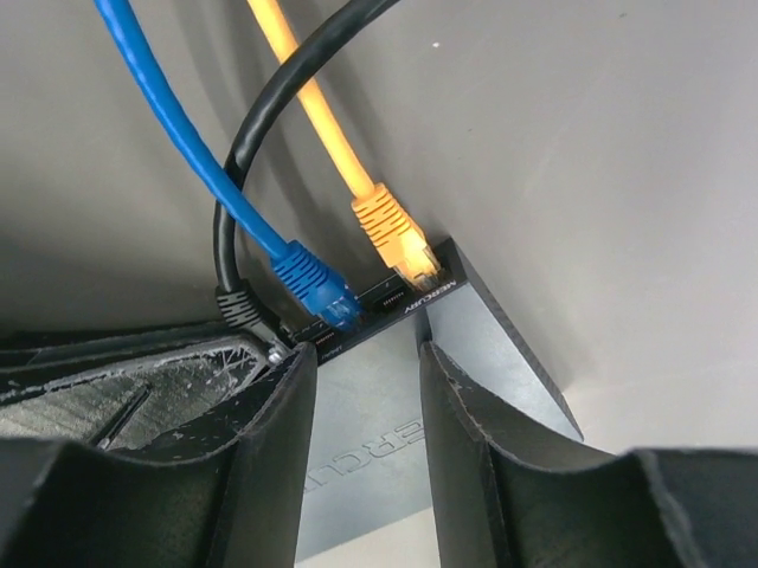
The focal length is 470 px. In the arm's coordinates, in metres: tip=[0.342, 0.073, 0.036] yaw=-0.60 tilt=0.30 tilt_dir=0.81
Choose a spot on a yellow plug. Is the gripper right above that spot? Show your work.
Yellow plug: pixel (398, 239)
Going straight down, the gripper lands at: (367, 347)
Error right in the image ≈ 0.010 m
Error up in the image ≈ 0.036 m
Image right, in the arm's axes = (cos(yaw), sin(yaw)) = (cos(-0.60), sin(-0.60)) = (0.825, -0.565)
Image up, in the arm's axes = (-sin(yaw), cos(yaw)) = (0.565, 0.825)
Move = error right × image right + error up × image up = 0.010 × (0.825, -0.565) + 0.036 × (0.565, 0.825) = (0.029, 0.024) m
Goal = tip + move = (0.342, 0.073) + (0.029, 0.024) = (0.371, 0.097) m
Length of the move = √(0.029² + 0.024²) = 0.038 m
Lined up (within 0.02 m)? 0.038 ≥ 0.02, so no
